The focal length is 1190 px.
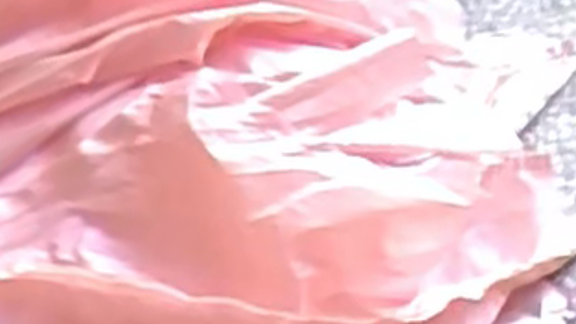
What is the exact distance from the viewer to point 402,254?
72.1 cm

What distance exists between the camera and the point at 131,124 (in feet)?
2.179

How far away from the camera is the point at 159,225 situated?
64.1 centimetres

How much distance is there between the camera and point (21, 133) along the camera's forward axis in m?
0.654

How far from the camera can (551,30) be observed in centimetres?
109.1

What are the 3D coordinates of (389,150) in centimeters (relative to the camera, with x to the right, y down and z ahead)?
(6.7, -0.8, 78.9)

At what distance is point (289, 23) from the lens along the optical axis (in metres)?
0.771

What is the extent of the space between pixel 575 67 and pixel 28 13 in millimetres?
533

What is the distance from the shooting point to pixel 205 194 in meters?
0.658

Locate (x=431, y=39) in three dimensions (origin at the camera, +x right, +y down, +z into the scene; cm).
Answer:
(10.3, -8.8, 85.6)

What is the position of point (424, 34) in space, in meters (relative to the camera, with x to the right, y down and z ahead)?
(0.097, -0.091, 0.846)

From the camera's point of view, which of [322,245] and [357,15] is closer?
[322,245]

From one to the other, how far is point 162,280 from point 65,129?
3.99 inches

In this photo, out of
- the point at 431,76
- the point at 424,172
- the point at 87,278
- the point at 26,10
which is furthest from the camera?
the point at 431,76

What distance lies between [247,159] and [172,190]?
5.0 cm

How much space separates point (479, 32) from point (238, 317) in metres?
0.501

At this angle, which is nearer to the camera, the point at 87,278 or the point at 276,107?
the point at 87,278

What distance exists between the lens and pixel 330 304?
0.705 metres

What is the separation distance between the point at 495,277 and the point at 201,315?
0.260 meters

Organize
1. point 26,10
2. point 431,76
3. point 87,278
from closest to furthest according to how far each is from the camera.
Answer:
1. point 87,278
2. point 26,10
3. point 431,76

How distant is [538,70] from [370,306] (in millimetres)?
371

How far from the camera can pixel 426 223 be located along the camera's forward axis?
0.715m

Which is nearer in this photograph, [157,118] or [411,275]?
[157,118]
